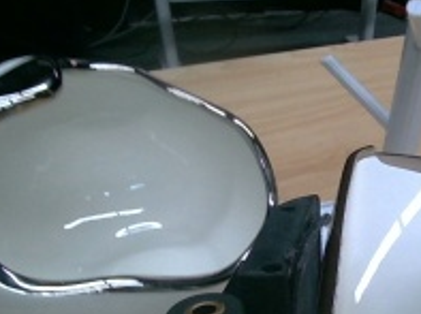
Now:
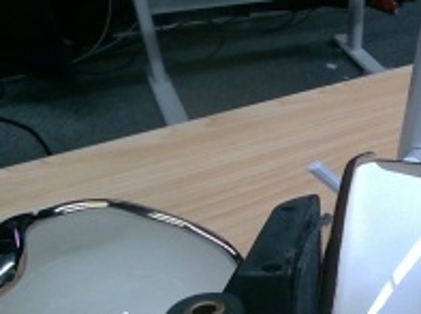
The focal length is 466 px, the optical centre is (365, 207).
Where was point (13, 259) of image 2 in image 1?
[52, 80]
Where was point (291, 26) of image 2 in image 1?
[304, 25]
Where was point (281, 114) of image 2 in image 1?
[293, 64]
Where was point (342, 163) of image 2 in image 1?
[350, 107]
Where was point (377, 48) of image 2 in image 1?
hidden
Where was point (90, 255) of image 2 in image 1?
[113, 126]
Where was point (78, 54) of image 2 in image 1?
[94, 39]
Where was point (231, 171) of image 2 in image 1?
[243, 106]
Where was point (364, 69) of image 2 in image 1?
hidden
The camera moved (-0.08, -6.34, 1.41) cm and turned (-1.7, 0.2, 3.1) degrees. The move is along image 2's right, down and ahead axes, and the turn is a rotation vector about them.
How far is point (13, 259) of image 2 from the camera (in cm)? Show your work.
Same point in image 1: (52, 80)
Lens distortion: too large to triangulate
Depth by eye ~ 15.5 cm
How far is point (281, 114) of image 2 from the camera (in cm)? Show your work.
Same point in image 1: (293, 64)
Lens distortion: small
Corrected for the turn = (293, 64) rotated by (1.7, -0.2, -3.1) degrees = (283, 53)
Parallax in y = 53 - 114 = -61 px
Pixels from centre = 53 - 207 = -154 px
Depth = (focal length * move down - pixels from centre * move ahead) / parallax = (466 * (-6.34) - (-154) * 1.41) / (-61) = (-2954.44 - (-217.14)) / (-61) = -2737.3 / (-61) = 44.9 cm
